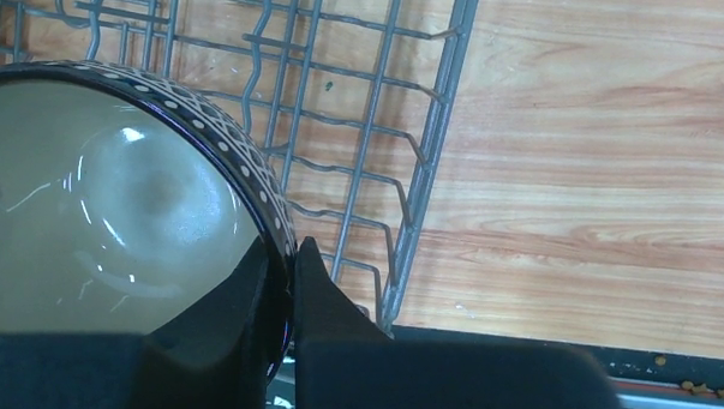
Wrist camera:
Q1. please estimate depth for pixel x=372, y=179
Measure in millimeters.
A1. 326 millimeters

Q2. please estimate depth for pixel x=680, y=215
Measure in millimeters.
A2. 333 millimeters

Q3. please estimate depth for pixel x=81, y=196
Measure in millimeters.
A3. 161 millimeters

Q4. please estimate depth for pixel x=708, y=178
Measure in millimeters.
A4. 326 millimeters

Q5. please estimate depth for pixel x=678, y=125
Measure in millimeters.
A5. 318 millimeters

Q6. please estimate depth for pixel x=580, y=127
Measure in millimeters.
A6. 318 millimeters

